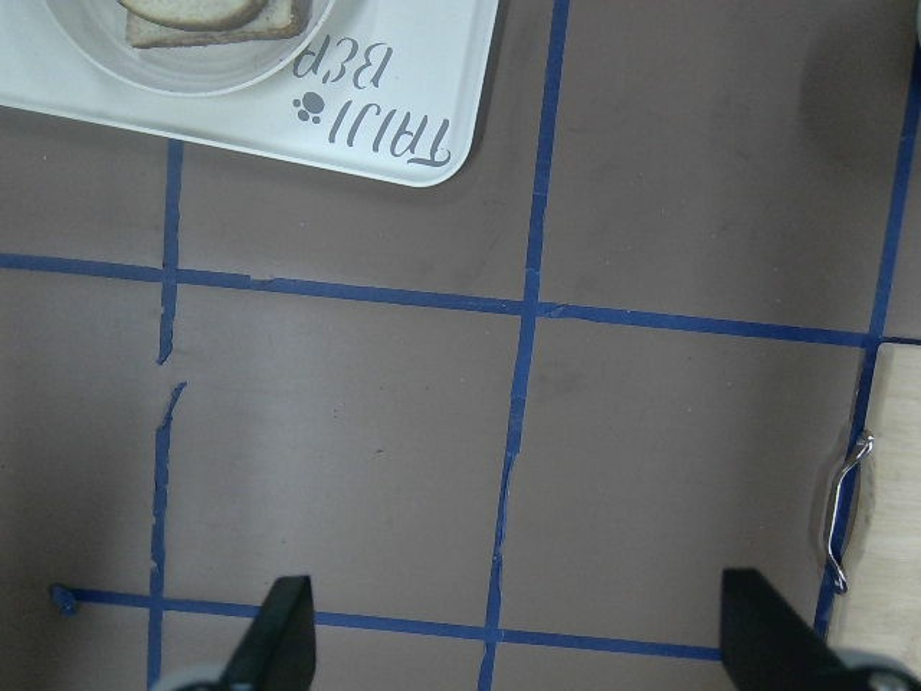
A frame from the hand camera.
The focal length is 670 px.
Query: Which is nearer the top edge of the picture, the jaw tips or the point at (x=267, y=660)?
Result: the jaw tips
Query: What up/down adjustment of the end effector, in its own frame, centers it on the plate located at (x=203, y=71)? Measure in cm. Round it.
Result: 20 cm up
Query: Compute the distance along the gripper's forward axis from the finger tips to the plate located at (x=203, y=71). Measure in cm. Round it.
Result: 30 cm
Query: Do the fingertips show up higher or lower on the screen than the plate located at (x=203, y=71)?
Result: lower
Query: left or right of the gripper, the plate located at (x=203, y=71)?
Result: left
